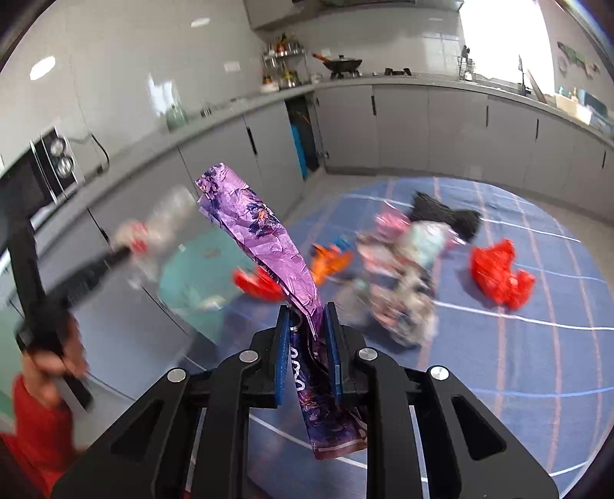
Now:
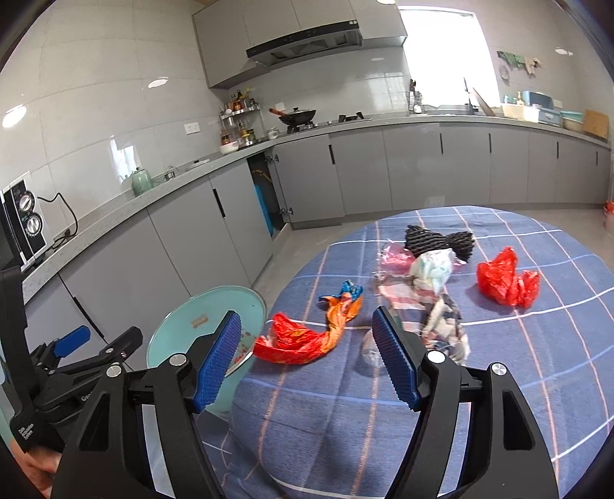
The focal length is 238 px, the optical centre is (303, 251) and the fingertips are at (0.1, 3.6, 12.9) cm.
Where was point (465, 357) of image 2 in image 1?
[429, 338]
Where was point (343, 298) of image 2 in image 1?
[332, 250]
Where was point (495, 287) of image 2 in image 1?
[483, 276]
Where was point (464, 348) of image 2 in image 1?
[429, 329]
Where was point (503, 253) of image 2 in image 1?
[500, 243]
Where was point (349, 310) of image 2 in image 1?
[333, 263]
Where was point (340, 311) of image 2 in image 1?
[325, 263]
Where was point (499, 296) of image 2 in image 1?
[484, 286]
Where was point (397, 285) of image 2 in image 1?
[379, 249]
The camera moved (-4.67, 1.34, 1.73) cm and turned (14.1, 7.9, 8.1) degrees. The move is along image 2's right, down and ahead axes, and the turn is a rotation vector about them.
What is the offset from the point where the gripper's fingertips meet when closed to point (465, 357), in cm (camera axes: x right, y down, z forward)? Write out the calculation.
Match in image 1: (429, 338)
Lens distortion: too large to triangulate
Depth ≈ 15.8 cm
Right of the camera ≈ 14.2 cm
Down from the camera ≈ 9.3 cm
Offset = (right, down, depth) - fingertips = (14.2, 9.3, 15.8) - (0.1, 3.6, 12.9) = (14.1, 5.7, 2.9) cm
Would the fingertips close on that exact spot? no
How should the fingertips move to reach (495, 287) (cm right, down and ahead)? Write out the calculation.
Match in image 1: (483, 276)
Lens distortion: too large to triangulate
Depth ≈ 20.7 cm
Right of the camera ≈ 22.3 cm
Down from the camera ≈ 4.1 cm
Offset = (right, down, depth) - fingertips = (22.3, 4.1, 20.7) - (0.1, 3.6, 12.9) = (22.2, 0.5, 7.8) cm
Would the fingertips close on that exact spot? no
